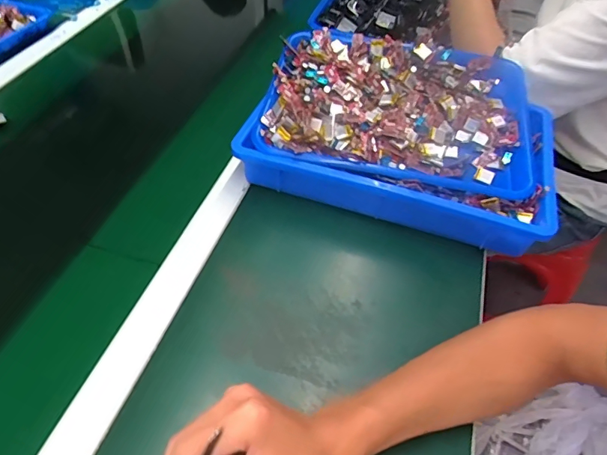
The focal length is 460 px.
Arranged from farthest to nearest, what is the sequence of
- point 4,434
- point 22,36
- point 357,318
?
1. point 22,36
2. point 4,434
3. point 357,318

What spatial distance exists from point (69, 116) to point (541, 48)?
1.226 meters

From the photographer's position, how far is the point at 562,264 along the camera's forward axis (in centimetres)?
99.5

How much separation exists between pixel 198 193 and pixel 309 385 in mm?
1447

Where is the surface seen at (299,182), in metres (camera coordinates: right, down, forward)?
(-0.005, -0.053, 0.536)

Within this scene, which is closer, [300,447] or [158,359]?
[300,447]

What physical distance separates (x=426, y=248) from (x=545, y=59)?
32.2 cm

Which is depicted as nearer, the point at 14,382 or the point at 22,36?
the point at 14,382

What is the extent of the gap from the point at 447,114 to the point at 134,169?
52.43 inches

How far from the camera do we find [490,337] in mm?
398

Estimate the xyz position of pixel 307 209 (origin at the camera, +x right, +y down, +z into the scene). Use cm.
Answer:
(0.5, -2.3, 56.6)

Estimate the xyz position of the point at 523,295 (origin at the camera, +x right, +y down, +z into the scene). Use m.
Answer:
(0.665, 0.207, 1.378)

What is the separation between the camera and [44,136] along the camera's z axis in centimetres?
126.6

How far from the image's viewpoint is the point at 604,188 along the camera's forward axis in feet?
2.599

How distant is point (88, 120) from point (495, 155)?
129.3cm

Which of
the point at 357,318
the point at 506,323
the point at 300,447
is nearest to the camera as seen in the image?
the point at 300,447

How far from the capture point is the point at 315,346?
442mm

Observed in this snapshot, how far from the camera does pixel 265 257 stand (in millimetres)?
513

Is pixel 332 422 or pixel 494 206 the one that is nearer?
pixel 332 422

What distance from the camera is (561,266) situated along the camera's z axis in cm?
99.8

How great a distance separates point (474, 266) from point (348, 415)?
0.847 ft

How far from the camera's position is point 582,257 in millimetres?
985

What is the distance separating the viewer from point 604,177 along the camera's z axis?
78.0 cm
